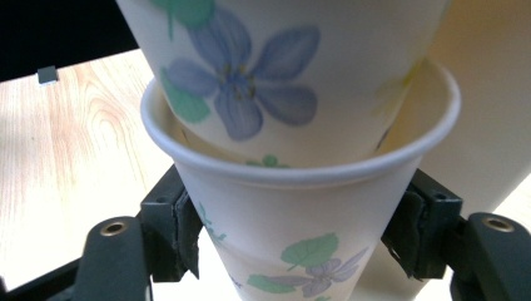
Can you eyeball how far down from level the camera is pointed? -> 43 degrees
